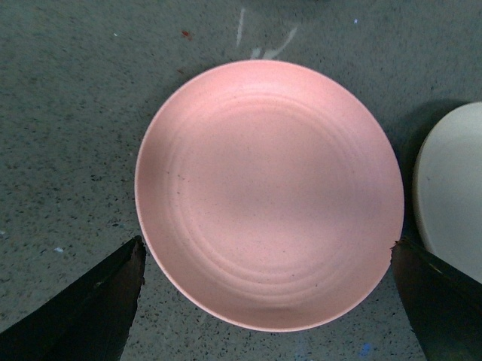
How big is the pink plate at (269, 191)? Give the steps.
Real span ≈ 22.0 cm
Opposite edges: (269, 61), (269, 331)
Span in the image = 331 - 61 = 270 px
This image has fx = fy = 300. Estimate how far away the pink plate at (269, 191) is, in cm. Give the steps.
Distance from the camera = focal length × real span / span in the image = 300 × 22.0 / 270 = 24.4 cm
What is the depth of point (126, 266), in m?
0.084
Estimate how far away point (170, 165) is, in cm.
25.2
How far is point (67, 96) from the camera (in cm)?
25.4
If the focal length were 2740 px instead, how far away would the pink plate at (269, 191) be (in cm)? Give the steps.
Distance from the camera = focal length × real span / span in the image = 2740 × 22.0 / 270 = 223.3 cm
